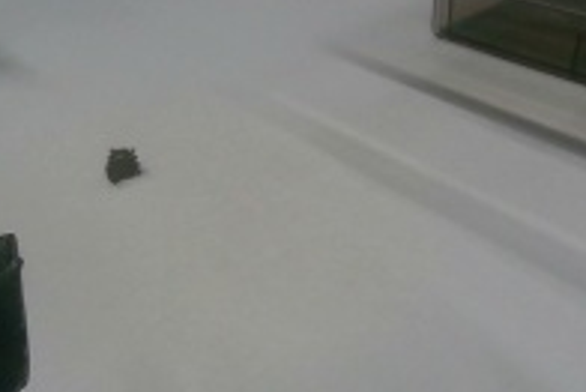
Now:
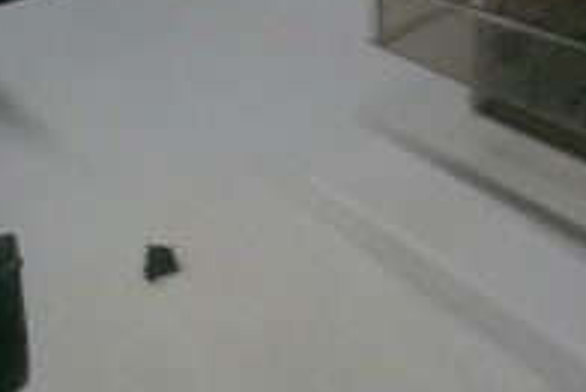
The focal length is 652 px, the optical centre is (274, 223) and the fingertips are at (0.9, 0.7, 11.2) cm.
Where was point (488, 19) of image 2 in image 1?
out of view
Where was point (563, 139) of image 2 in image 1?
[521, 52]
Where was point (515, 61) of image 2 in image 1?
out of view
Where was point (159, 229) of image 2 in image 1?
[124, 141]
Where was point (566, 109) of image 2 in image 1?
out of view
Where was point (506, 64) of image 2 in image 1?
out of view
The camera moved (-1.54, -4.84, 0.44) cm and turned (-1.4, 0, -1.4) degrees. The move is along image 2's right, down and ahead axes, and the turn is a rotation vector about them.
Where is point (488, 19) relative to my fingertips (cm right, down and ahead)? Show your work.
In image 1: out of view, so can't triangulate
Depth by eye ≈ 21.6 cm
Right of the camera = (x − centre x) × depth ÷ focal length = (488 − 274) × 21.6 ÷ 652 = 7.1 cm
Down from the camera = (y − centre y) × depth ÷ focal length = (19 − 223) × 21.6 ÷ 652 = -6.8 cm
Offset = (right, down, depth) − fingertips = (7.1, -6.8, 21.6) − (0.9, 0.7, 11.2) = (6.2, -7.5, 10.4) cm
Between the fingers? no
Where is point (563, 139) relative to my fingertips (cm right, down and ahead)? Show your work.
In image 1: (521, 52)
Lens distortion: small
Corrected for the turn = (521, 52) rotated by (1.4, 0, 1.4) degrees = (527, 41)
Parallax in y = 41 − 139 = -98 px
Pixels from centre = 41 − 223 = -182 px
Depth = (focal length × move down − pixels from centre × move ahead) ÷ parallax = (652 × (-4.84) − (-182) × 0.44) ÷ (-98) = (-3155.68 − (-80.08)) ÷ (-98) = -3075.6 ÷ (-98) = 31.4 cm
Right of the camera = (x − centre x) × depth ÷ focal length = (563 − 274) × 31.4 ÷ 652 = 13.9 cm
Down from the camera = (y − centre y) × depth ÷ focal length = (139 − 223) × 31.4 ÷ 652 = -4.0 cm
Offset = (right, down, depth) − fingertips = (13.9, -4.0, 31.4) − (0.9, 0.7, 11.2) = (13.0, -4.7, 20.2) cm
Between the fingers? no
